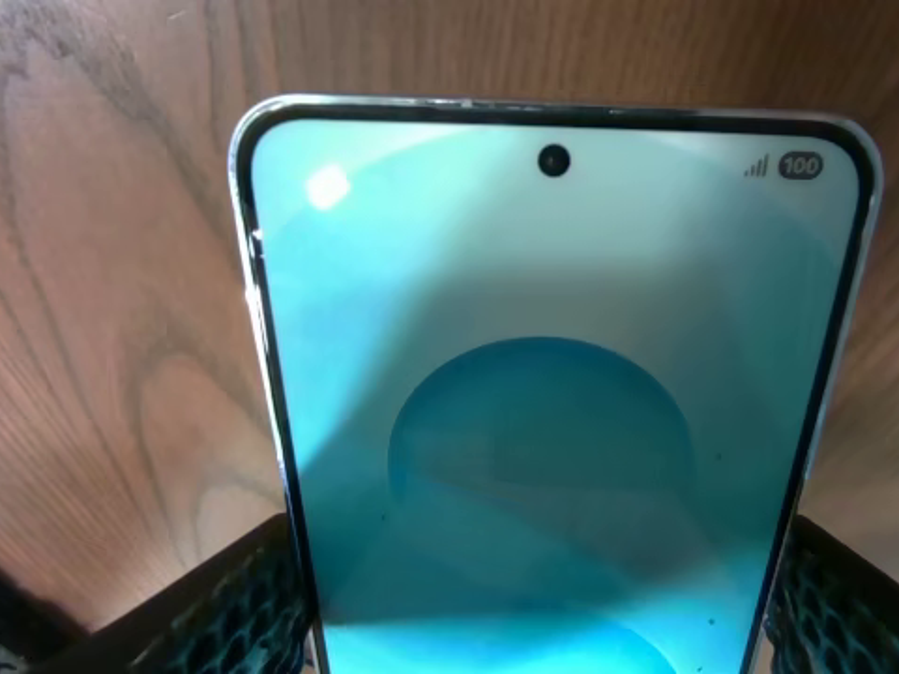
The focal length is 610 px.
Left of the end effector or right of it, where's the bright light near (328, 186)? Left
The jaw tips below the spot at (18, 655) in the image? No
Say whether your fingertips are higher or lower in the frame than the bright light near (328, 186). Lower
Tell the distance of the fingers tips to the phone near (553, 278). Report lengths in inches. About 1.9 inches
